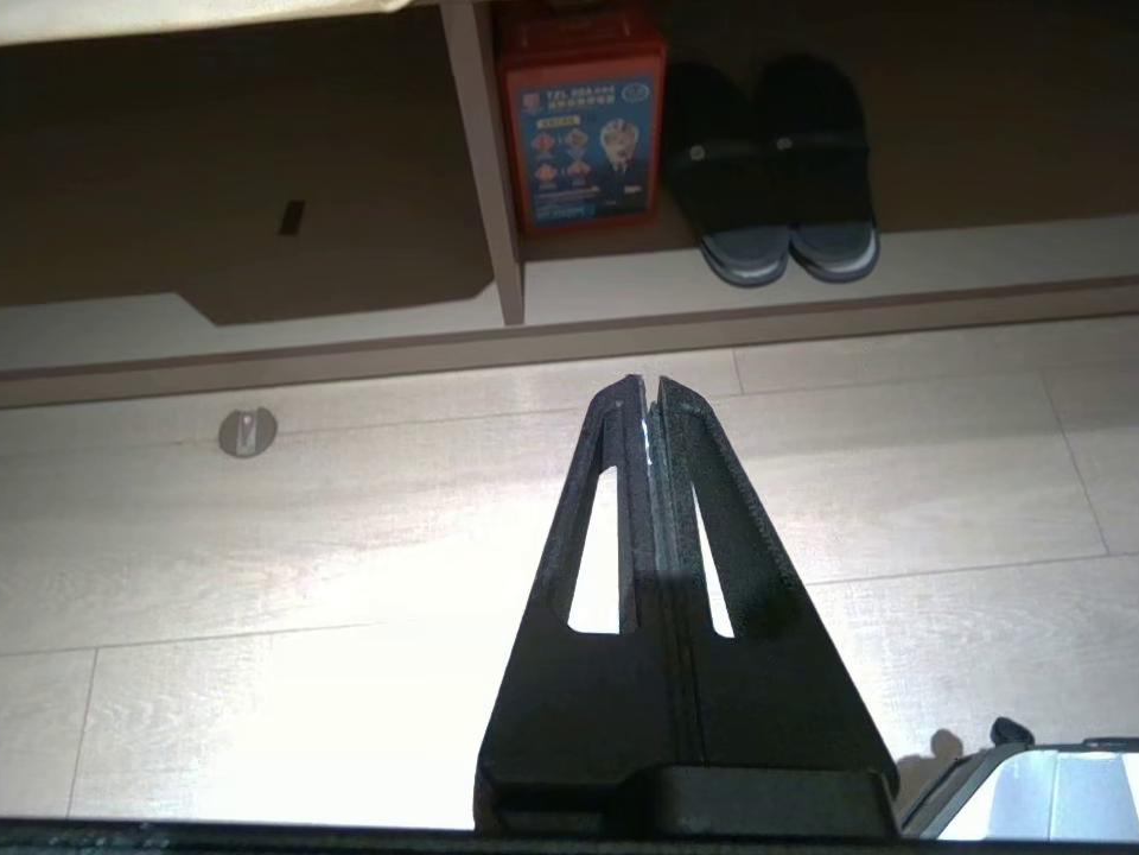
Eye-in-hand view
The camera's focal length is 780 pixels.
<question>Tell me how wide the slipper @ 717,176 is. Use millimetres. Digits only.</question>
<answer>97</answer>
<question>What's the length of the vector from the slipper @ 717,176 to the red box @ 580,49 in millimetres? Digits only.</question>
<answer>200</answer>
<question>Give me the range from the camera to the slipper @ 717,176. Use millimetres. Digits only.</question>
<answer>756</answer>
